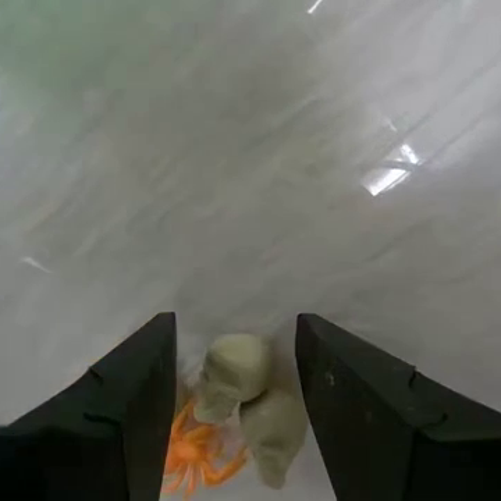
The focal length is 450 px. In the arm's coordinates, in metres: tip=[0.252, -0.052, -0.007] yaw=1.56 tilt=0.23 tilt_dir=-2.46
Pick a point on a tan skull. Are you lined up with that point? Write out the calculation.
Tan skull: at (234, 375)
Where the gripper would land: (239, 333)
Error right in the image ≈ 0.000 m
Error up in the image ≈ -0.008 m
Image right, in the arm's axes = (cos(yaw), sin(yaw)) = (cos(1.56), sin(1.56)) = (0.011, 1.000)
Image up, in the arm's axes = (-sin(yaw), cos(yaw)) = (-1.000, 0.011)
Move = error right × image right + error up × image up = 0.000 × (0.011, 1.000) + (-0.008) × (-1.000, 0.011) = (0.008, 0.000) m
New position = tip + move = (0.252, -0.052) + (0.008, 0.000) = (0.260, -0.052) m
Length of the move = √(0.008² + 0.000²) = 0.008 m
Lined up (within 0.02 m)? 0.008 < 0.02, so yes
